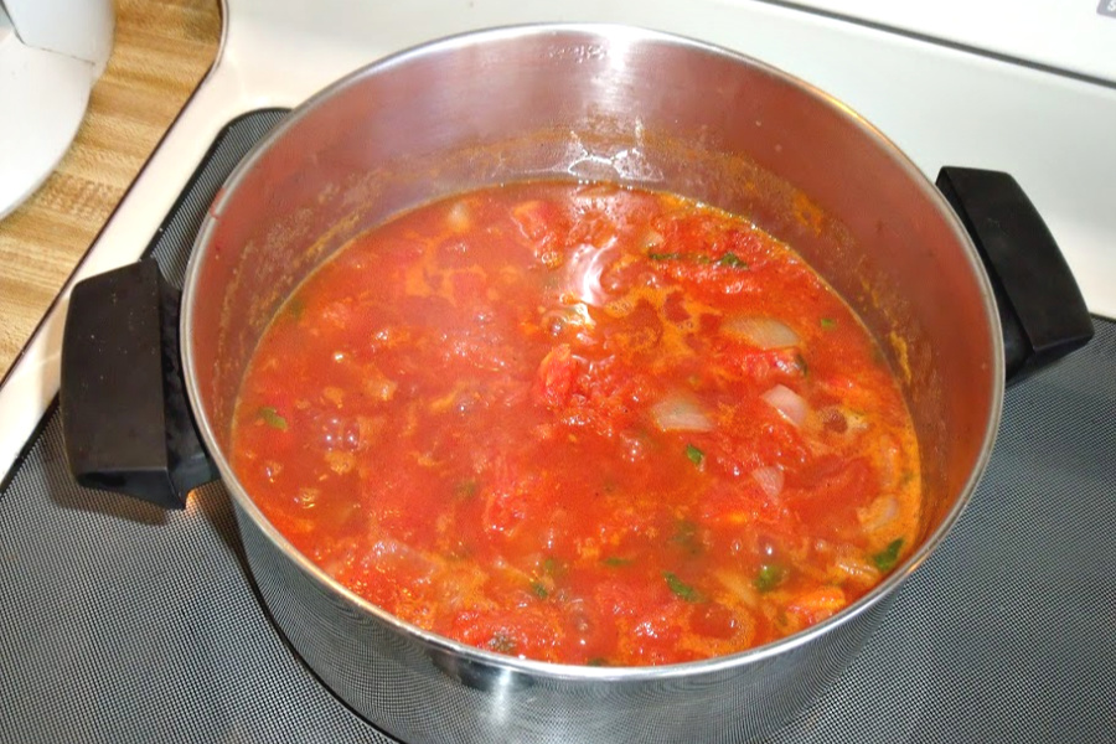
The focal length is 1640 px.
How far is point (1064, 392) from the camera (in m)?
0.573
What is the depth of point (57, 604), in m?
0.506
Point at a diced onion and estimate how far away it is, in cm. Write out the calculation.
Location: (760, 331)
Edges: (721, 324), (799, 340)
Size in the image = sqrt((799 - 721)**2 + (340 - 324)**2) = 80 px
Actual size ~ 2.8 cm
Distance from the camera = focal length * actual size / size in the image = 1640 * 2.8 / 80 = 57.4 cm
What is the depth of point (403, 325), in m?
0.560
